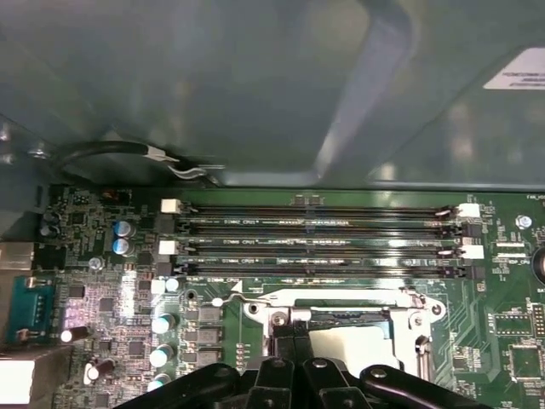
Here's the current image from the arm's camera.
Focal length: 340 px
range to the point at (482, 14): 2.4 inches
which nearer the cpu cover located at (419, 322) or the point at (479, 38): the point at (479, 38)
distance between the point at (146, 234) and the cpu cover located at (419, 322): 5.7 inches
shallower of the point at (379, 22) and the point at (134, 92): the point at (379, 22)
lens-to-point at (286, 236) distance: 7.0 inches
